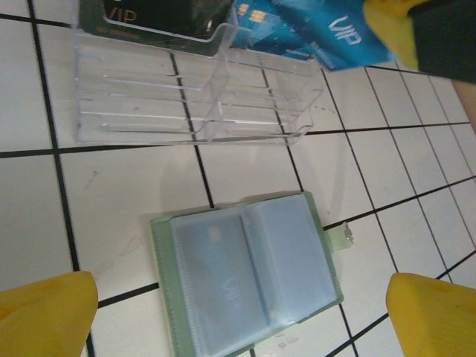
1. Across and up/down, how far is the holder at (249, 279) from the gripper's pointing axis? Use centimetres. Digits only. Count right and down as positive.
(0.8, 9.1)
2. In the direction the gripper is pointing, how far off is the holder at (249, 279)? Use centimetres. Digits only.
9.4
